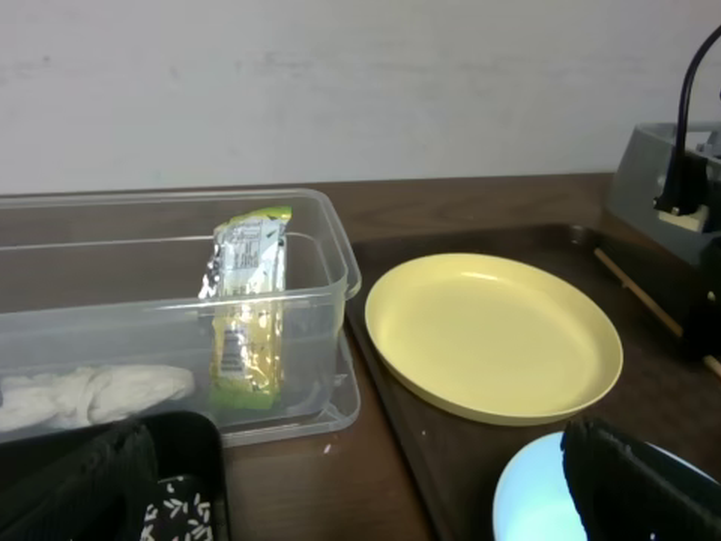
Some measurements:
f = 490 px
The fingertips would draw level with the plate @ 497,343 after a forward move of 23.3 cm.
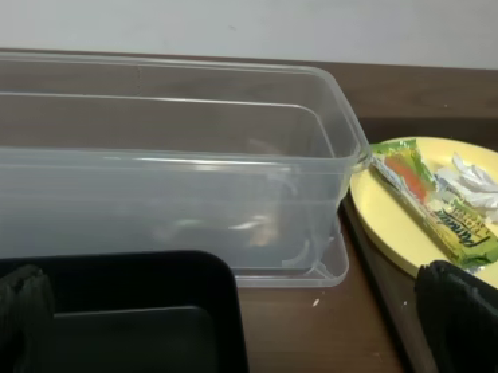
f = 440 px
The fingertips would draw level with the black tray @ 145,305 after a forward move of 12.3 cm.
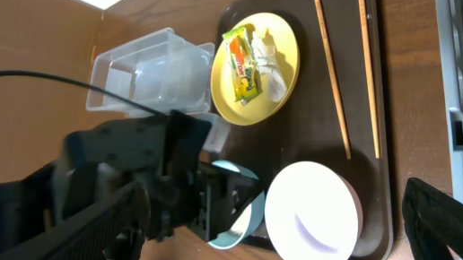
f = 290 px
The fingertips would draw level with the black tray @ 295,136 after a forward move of 27.9 cm.
